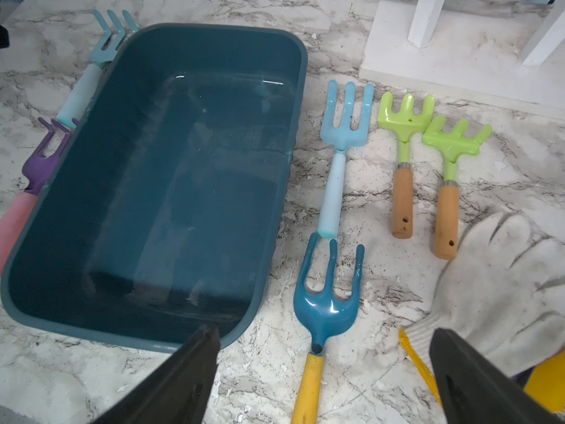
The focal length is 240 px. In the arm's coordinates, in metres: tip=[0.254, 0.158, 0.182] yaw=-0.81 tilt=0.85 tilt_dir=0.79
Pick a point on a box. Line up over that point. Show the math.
Box: pixel (142, 184)
Spot straight below the gripper: (323, 326)
Error right in the image ~ -0.238 m
Error up in the image ~ 0.155 m
Image right, in the arm's axes = (cos(yaw), sin(yaw)) = (cos(-0.81), sin(-0.81)) = (0.689, -0.724)
Image up, in the arm's axes = (-sin(yaw), cos(yaw)) = (0.724, 0.689)
Move = error right * image right + error up * image up = -0.238 * (0.689, -0.724) + 0.155 * (0.724, 0.689) = (-0.052, 0.279) m
Goal = tip + move = (0.254, 0.158) + (-0.052, 0.279) = (0.202, 0.437) m
Length of the move = sqrt((-0.052)**2 + 0.279**2) = 0.284 m
Lined up already (within 0.02 m)? 0.284 >= 0.02, so no
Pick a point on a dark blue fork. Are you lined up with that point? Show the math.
Dark blue fork: pixel (322, 312)
Spot straight below the gripper: (323, 326)
Error right in the image ~ -0.002 m
Error up in the image ~ 0.013 m
Image right, in the arm's axes = (cos(yaw), sin(yaw)) = (cos(-0.81), sin(-0.81)) = (0.689, -0.724)
Image up, in the arm's axes = (-sin(yaw), cos(yaw)) = (0.724, 0.689)
Move = error right * image right + error up * image up = -0.002 * (0.689, -0.724) + 0.013 * (0.724, 0.689) = (0.008, 0.010) m
Goal = tip + move = (0.254, 0.158) + (0.008, 0.010) = (0.262, 0.168) m
Length of the move = sqrt(0.008**2 + 0.010**2) = 0.013 m
Lined up (within 0.02 m)? 0.013 < 0.02, so yes
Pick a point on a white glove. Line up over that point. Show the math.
White glove: pixel (502, 279)
Spot straight below the gripper: (323, 326)
Error right in the image ~ 0.191 m
Error up in the image ~ 0.046 m
Image right, in the arm's axes = (cos(yaw), sin(yaw)) = (cos(-0.81), sin(-0.81)) = (0.689, -0.724)
Image up, in the arm's axes = (-sin(yaw), cos(yaw)) = (0.724, 0.689)
Move = error right * image right + error up * image up = 0.191 * (0.689, -0.724) + 0.046 * (0.724, 0.689) = (0.165, -0.107) m
Goal = tip + move = (0.254, 0.158) + (0.165, -0.107) = (0.419, 0.051) m
Length of the move = sqrt(0.165**2 + (-0.107)**2) = 0.197 m
Lined up already (within 0.02 m)? 0.197 >= 0.02, so no
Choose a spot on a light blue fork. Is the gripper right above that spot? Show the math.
Light blue fork: pixel (338, 154)
Spot straight below the gripper: (323, 326)
Error right in the image ~ 0.019 m
Error up in the image ~ 0.186 m
Image right, in the arm's axes = (cos(yaw), sin(yaw)) = (cos(-0.81), sin(-0.81)) = (0.689, -0.724)
Image up, in the arm's axes = (-sin(yaw), cos(yaw)) = (0.724, 0.689)
Move = error right * image right + error up * image up = 0.019 * (0.689, -0.724) + 0.186 * (0.724, 0.689) = (0.148, 0.114) m
Goal = tip + move = (0.254, 0.158) + (0.148, 0.114) = (0.402, 0.272) m
Length of the move = sqrt(0.148**2 + 0.114**2) = 0.187 m
Lined up (within 0.02 m)? 0.187 >= 0.02, so no
